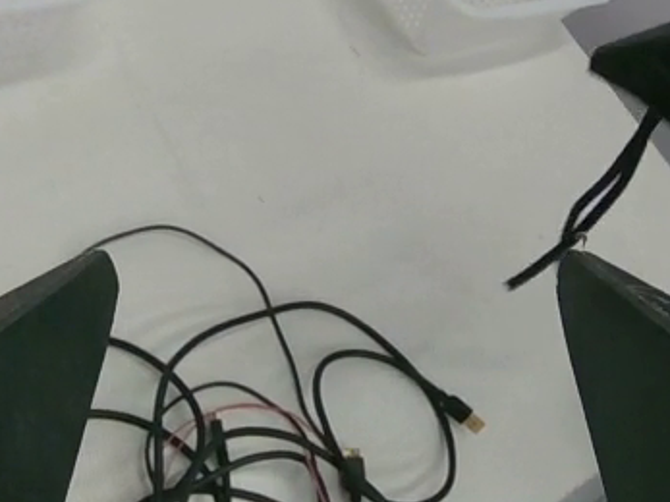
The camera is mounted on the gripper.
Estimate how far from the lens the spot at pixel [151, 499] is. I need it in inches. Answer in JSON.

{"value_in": 17.8}

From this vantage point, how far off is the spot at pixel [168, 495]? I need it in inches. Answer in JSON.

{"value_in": 17.8}

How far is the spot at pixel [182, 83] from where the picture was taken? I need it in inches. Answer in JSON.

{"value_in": 24.3}

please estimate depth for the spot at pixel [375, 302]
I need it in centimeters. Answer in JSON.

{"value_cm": 59.4}

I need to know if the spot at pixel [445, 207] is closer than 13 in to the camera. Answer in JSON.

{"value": false}

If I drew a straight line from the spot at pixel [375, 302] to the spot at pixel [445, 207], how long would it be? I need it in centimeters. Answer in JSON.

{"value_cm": 12.1}

